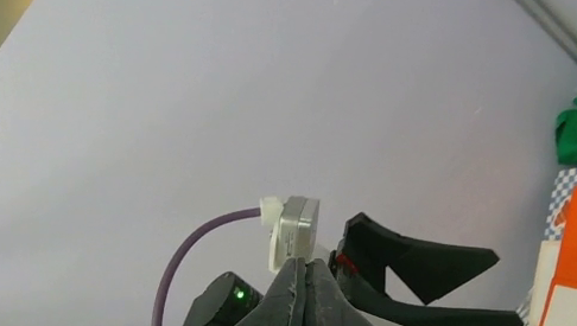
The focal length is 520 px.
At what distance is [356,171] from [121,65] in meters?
0.40

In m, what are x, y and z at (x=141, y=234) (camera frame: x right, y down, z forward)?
(-0.230, 0.113, 0.809)

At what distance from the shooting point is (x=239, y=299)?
0.39m

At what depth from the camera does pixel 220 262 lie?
32.58 inches

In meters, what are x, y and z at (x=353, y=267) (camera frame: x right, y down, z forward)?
(0.050, 0.081, 0.393)

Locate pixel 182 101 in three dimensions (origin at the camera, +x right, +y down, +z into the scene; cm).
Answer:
(-16.1, -9.2, 79.7)

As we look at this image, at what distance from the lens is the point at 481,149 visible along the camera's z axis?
893 millimetres

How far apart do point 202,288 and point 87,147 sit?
28.1 centimetres

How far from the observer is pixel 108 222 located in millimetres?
798

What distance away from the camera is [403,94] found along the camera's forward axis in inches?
33.68

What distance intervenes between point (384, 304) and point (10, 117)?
25.37 inches

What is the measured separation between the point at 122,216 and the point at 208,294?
432 mm

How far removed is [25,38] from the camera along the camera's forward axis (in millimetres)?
750

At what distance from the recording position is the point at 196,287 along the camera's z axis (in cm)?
82.4

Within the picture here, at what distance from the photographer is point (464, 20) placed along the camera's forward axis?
2.814 ft

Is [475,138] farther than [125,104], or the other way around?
[475,138]

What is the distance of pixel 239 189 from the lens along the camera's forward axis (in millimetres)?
828

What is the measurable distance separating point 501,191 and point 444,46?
0.917 ft

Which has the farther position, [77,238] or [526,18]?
[526,18]

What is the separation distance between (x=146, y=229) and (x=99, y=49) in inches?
10.91
